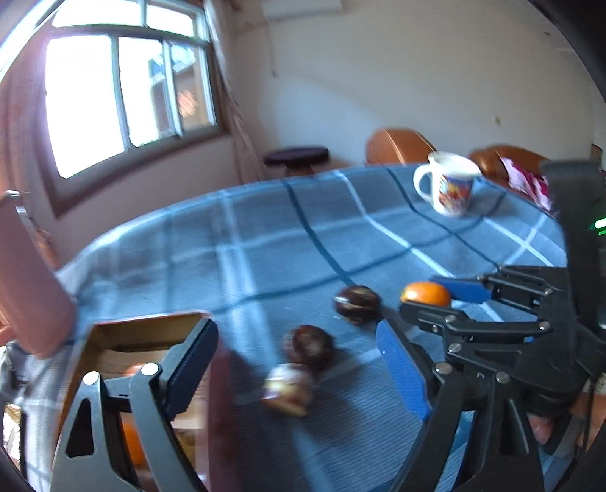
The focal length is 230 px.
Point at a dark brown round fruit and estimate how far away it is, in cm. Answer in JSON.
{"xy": [358, 303], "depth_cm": 18.7}
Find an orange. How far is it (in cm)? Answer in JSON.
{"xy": [430, 293], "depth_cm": 14.7}
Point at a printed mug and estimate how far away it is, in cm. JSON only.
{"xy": [453, 173], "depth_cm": 29.4}
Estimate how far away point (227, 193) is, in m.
0.355
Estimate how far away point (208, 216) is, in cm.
33.1
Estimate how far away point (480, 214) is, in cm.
32.8
